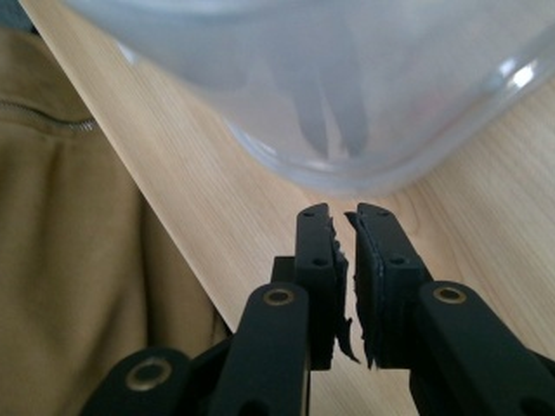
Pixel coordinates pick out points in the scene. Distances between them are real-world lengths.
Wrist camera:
> Report the point-to-point distance between pixel (196, 196) and pixel (4, 101).
13.1 centimetres
> Estimate the camera's range to pixel (196, 196).
23.2 centimetres
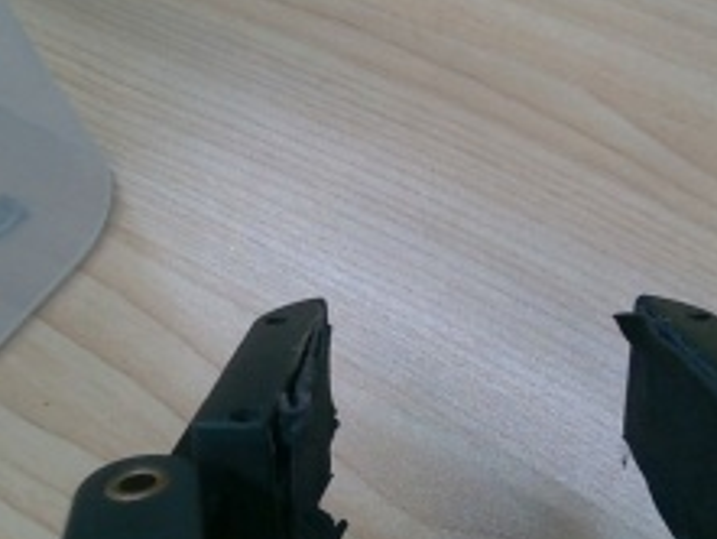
> Report the point-to-point distance between pixel (374, 436) and pixel (650, 261).
7.1 centimetres
> Estimate the camera's range to pixel (462, 293).
15.2 centimetres
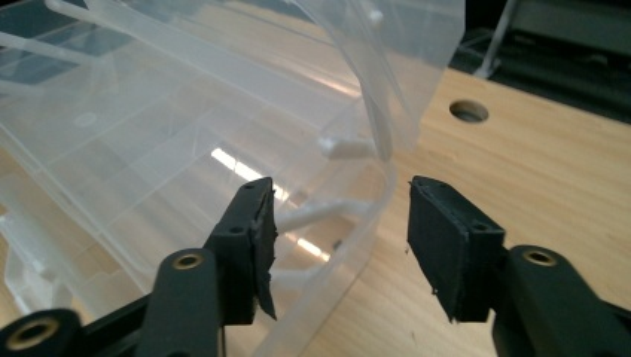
> Report the point-to-point distance between pixel (441, 121) and pixel (439, 107).
2.8 centimetres
> Estimate the camera's range to pixel (441, 121).
40.9 centimetres
